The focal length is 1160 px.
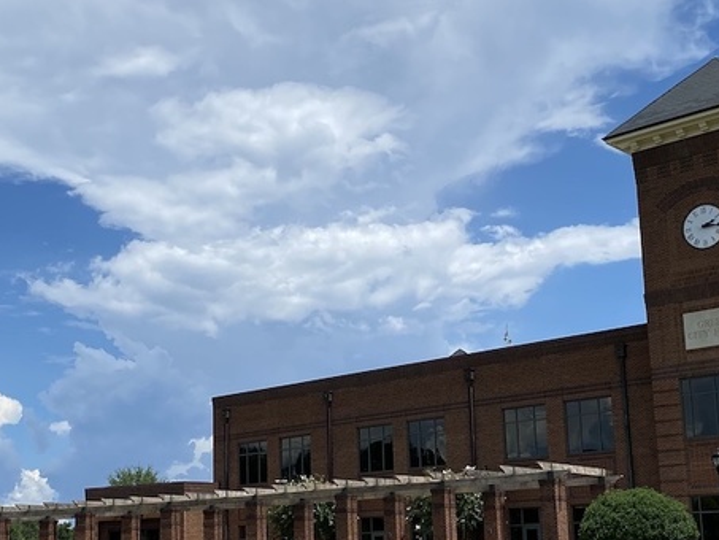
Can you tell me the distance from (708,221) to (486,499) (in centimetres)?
1315

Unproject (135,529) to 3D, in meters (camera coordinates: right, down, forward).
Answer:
(-9.90, 11.49, 50.40)

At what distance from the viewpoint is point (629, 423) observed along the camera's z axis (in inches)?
1781

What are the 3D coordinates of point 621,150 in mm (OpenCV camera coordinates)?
(10150, -4599, 45723)

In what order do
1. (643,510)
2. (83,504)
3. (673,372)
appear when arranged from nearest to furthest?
1. (643,510)
2. (673,372)
3. (83,504)

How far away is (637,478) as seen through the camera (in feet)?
147

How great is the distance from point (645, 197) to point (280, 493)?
18.0 metres

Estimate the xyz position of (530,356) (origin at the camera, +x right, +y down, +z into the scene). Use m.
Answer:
(7.29, 3.73, 49.49)

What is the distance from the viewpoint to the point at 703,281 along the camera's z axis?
4249 centimetres

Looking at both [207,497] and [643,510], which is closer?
[643,510]

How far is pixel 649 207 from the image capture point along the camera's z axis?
44391 mm

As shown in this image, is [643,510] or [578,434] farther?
[578,434]

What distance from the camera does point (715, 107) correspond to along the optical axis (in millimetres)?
42652

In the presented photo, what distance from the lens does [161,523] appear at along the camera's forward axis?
50.1 metres

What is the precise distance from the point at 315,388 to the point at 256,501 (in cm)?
1390

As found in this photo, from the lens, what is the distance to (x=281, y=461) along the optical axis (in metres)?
59.0

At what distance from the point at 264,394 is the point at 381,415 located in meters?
8.14

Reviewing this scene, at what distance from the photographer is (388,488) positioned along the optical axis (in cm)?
4144

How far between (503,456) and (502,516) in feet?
9.45

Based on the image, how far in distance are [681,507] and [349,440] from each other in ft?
81.8

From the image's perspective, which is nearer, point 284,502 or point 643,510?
point 643,510

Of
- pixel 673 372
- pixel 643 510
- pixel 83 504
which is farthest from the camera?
pixel 83 504

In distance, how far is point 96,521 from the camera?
53.7 m
